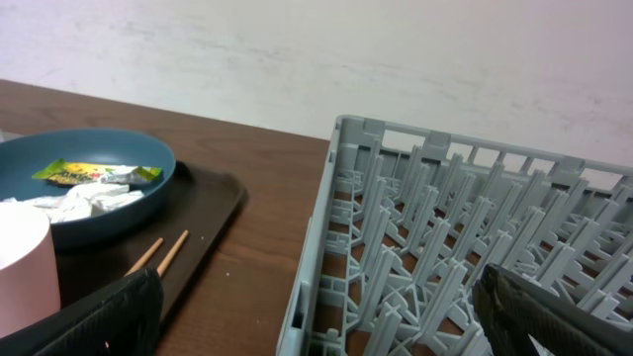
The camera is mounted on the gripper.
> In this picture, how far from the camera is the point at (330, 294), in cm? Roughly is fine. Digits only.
29
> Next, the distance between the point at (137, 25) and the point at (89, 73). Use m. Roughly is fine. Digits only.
0.15
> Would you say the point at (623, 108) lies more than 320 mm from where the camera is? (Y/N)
Y.
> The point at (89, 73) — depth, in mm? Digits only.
617
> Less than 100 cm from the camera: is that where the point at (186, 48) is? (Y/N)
Y.
